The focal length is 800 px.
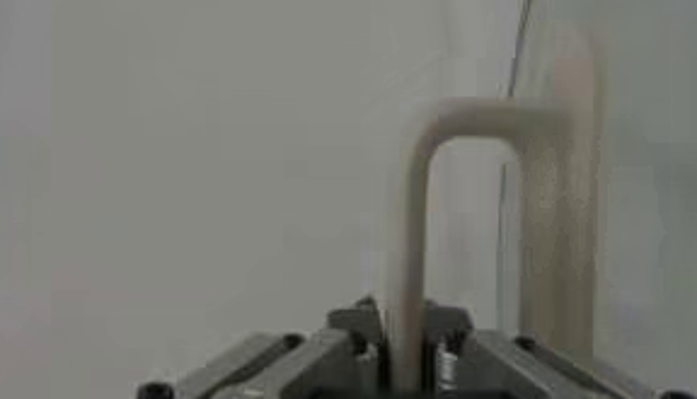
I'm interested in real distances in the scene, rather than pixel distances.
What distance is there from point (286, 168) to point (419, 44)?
13.6 centimetres

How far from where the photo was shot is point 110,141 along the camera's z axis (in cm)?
56.8

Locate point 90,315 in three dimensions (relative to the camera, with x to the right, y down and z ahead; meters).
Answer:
(-0.181, 0.080, 0.572)

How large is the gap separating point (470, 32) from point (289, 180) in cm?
16.8

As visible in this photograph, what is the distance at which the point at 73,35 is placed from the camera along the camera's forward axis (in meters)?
0.561

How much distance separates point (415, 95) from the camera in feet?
1.945

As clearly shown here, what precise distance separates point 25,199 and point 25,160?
2.7cm

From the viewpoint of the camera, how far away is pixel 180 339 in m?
0.581

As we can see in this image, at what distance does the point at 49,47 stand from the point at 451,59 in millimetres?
291

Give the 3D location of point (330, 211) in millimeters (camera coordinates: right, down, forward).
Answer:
(-13, 8, 590)

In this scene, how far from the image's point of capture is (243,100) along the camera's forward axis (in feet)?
1.897

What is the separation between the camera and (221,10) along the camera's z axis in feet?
1.881

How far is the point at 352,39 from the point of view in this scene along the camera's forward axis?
58.6 centimetres

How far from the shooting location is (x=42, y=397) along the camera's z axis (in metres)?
0.570

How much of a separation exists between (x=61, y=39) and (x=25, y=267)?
0.161 m

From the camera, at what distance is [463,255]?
60.1 centimetres

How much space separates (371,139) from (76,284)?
0.765 feet

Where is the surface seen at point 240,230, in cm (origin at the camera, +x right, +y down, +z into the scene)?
(-7.8, 2.1, 58.3)
